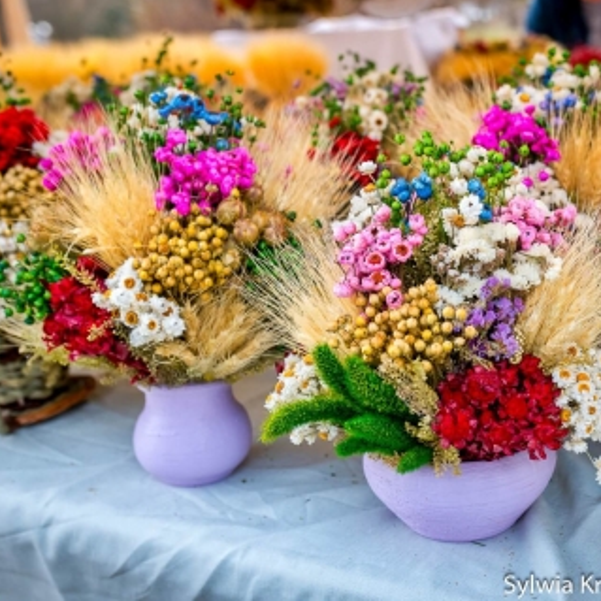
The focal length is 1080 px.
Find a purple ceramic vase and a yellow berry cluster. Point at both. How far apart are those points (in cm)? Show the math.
Purple ceramic vase: at (462, 496), depth ≈ 79.8 cm
Yellow berry cluster: at (406, 328), depth ≈ 74.7 cm
Difference across the image ≈ 13.2 cm
Depth difference = 79.8 - 74.7 = 5.1 cm
Total distance = √(difference across the image² + depth difference²) = √(13.2² + 5.1²) = 14.2 cm
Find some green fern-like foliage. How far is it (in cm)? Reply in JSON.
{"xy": [353, 411], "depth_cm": 78.2}
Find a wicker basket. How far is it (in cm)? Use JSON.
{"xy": [8, 390], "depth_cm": 104.8}
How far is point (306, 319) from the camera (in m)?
0.81
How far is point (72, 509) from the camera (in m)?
0.91
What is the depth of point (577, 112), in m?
1.00
